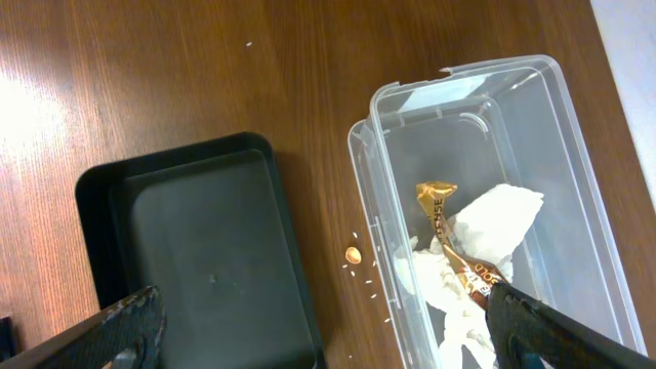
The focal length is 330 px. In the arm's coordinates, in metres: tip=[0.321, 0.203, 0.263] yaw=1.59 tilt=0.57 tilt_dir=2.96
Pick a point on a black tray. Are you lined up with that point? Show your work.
Black tray: pixel (182, 208)
Where the gripper would land: (296, 242)
Error right in the picture ≈ -0.119 m
Error up in the picture ≈ 0.035 m
Picture right, in the arm's axes = (cos(yaw), sin(yaw)) = (cos(1.59), sin(1.59)) = (-0.019, 1.000)
Picture up, in the arm's axes = (-sin(yaw), cos(yaw)) = (-1.000, -0.019)
Move = error right × picture right + error up × picture up = -0.119 × (-0.019, 1.000) + 0.035 × (-1.000, -0.019) = (-0.033, -0.120) m
New position = tip + move = (0.321, 0.203) + (-0.033, -0.120) = (0.288, 0.083) m
Length of the move = √((-0.033)² + (-0.120)²) = 0.124 m
Lined up (within 0.02 m)? 0.124 ≥ 0.02, so no
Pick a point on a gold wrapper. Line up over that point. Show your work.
Gold wrapper: pixel (477, 272)
Where the gripper would land: (296, 242)
Error right in the picture ≈ 0.182 m
Error up in the picture ≈ -0.027 m
Picture right, in the arm's axes = (cos(yaw), sin(yaw)) = (cos(1.59), sin(1.59)) = (-0.019, 1.000)
Picture up, in the arm's axes = (-sin(yaw), cos(yaw)) = (-1.000, -0.019)
Move = error right × picture right + error up × picture up = 0.182 × (-0.019, 1.000) + (-0.027) × (-1.000, -0.019) = (0.024, 0.183) m
New position = tip + move = (0.321, 0.203) + (0.024, 0.183) = (0.345, 0.386) m
Length of the move = √(0.024² + 0.183²) = 0.185 m
Lined up before the move (within 0.02 m)? 0.185 ≥ 0.02, so no
